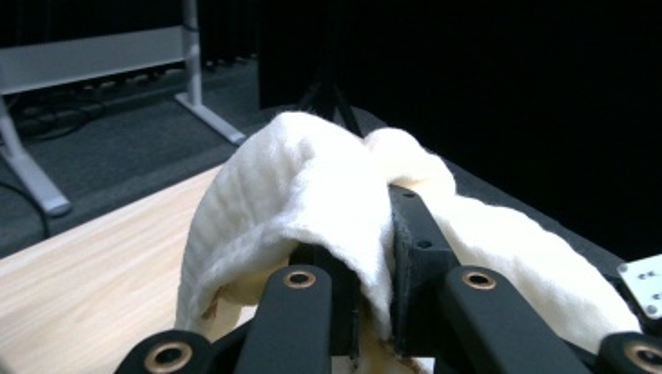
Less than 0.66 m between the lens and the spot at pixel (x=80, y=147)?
no
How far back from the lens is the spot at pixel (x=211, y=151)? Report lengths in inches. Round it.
67 in, roughly.
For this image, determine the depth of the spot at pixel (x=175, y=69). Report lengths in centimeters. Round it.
The spot at pixel (x=175, y=69) sits about 220 cm away.
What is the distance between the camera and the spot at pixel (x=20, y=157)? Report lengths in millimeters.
1462 mm, roughly.
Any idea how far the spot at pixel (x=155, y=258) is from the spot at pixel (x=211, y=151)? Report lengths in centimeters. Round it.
approx 135 cm
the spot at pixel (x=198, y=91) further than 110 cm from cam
yes
